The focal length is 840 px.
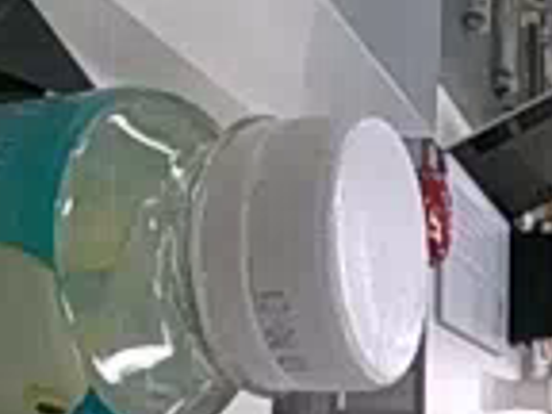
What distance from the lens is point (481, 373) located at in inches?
49.42

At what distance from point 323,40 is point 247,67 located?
2.07 inches

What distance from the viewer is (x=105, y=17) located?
36.6 centimetres

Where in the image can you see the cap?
(331, 254)

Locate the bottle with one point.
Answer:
[93, 262]

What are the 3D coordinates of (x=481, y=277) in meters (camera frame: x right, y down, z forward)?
(0.319, 0.110, 1.262)

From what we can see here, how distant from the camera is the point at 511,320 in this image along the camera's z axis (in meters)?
1.391

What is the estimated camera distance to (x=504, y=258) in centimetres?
138.9

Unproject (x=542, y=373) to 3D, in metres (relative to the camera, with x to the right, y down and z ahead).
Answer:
(0.518, 0.325, 1.546)

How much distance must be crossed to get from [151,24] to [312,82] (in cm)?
7.9

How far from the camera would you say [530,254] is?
141.5 cm

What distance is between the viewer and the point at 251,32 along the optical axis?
37.7 centimetres

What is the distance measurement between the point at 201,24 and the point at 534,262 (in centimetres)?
114.4

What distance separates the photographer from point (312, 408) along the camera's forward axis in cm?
221.6

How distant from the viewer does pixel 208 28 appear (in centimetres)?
38.1
